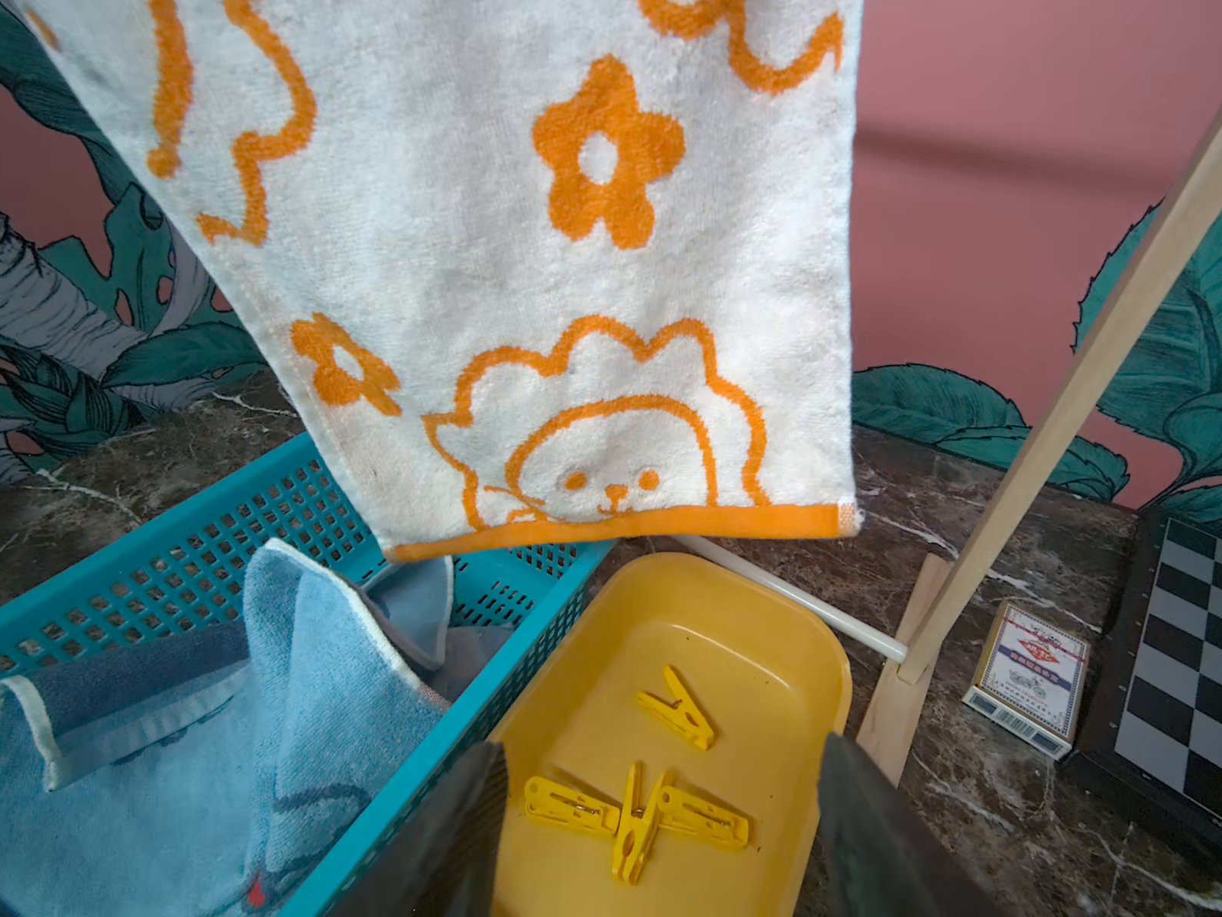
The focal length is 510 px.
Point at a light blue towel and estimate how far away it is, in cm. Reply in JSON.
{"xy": [181, 766], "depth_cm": 29.4}
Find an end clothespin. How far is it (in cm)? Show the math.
Pixel: (563, 807)
Opposite edges: (525, 793), (618, 827)
Size in the image = √((618 − 525)² + (827 − 793)²) = 99 px
True size ≈ 5.6 cm
Distance from the camera = focal length × true size ÷ size in the image = 510 × 5.6 ÷ 99 = 28.8 cm
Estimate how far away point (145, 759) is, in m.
0.298
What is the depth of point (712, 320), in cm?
22.4
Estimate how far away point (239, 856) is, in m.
0.232
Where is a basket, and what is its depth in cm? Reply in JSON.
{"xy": [155, 587], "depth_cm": 32.4}
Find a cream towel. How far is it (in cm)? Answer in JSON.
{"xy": [506, 212], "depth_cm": 19.7}
